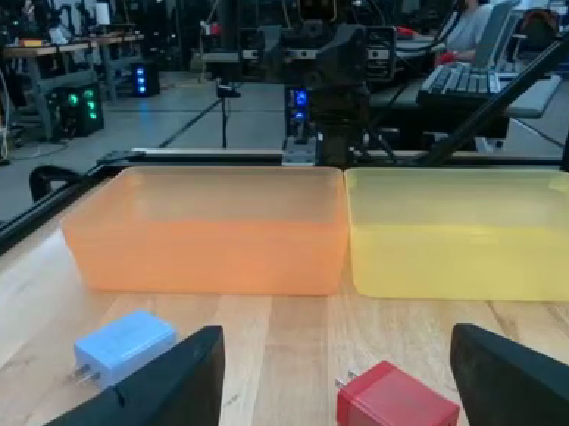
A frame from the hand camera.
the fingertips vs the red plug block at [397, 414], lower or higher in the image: higher
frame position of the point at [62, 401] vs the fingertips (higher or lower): lower
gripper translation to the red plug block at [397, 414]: right: 5 centimetres, down: 12 centimetres, forward: 12 centimetres
